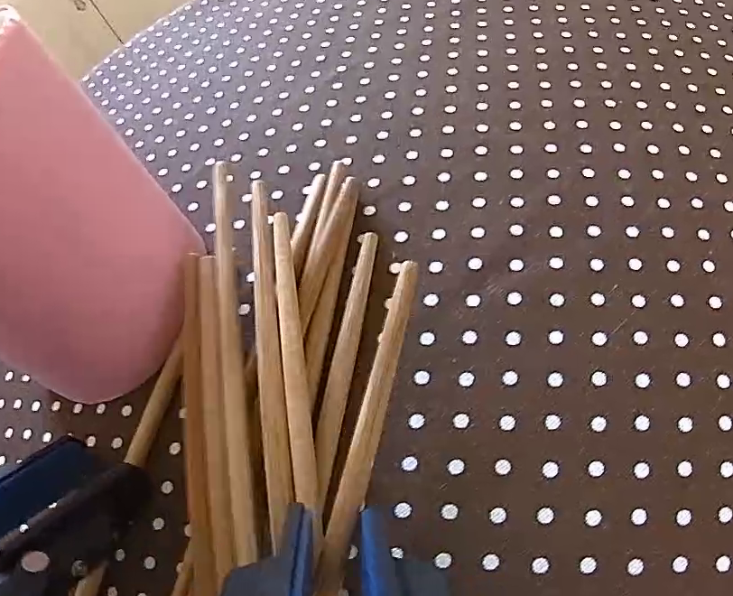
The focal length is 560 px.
(1) Determine whether the surface at (125, 86) or the surface at (340, 366) is closer to the camera. Tell me briefly.
Solution: Closer: the surface at (340, 366)
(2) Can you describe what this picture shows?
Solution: A bunch of tapered wooden sticks that look like chopsticks lies on a dark brown surface with white polka dots, next to a smooth pink object, with the gripper's blue-tipped jaws at the bottom.
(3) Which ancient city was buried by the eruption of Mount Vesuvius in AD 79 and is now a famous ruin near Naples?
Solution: Pompeii
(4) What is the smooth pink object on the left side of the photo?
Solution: Possibly a pink cup or container
(5) Which is farther away in this picture, the surface at (371, 1) or the spot @ (692, 276)? Tell me briefly.
Solution: The surface at (371, 1).
